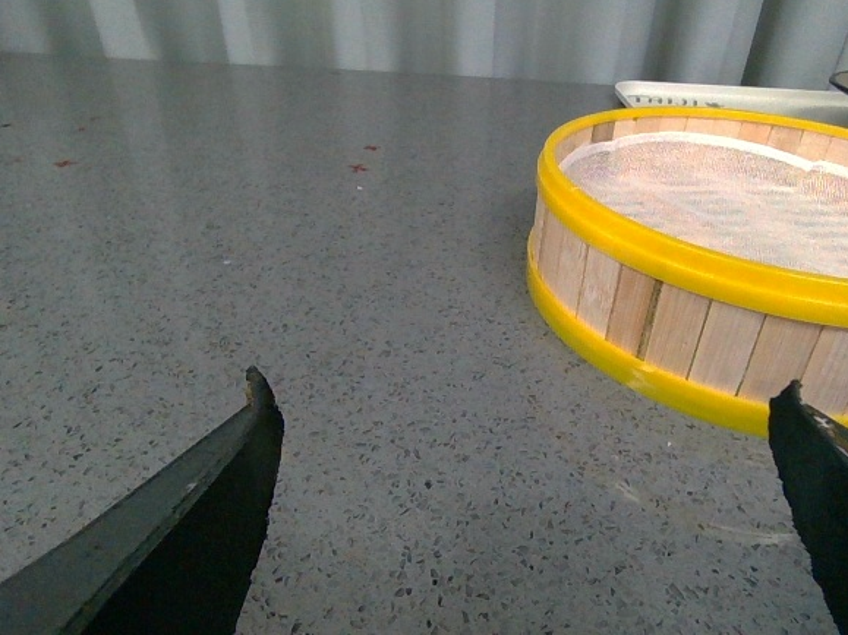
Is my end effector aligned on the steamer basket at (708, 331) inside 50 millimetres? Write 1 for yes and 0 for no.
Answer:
0
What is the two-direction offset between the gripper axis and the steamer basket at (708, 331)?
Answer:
76 millimetres right / 45 millimetres down.
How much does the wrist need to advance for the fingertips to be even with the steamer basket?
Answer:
93 millimetres.
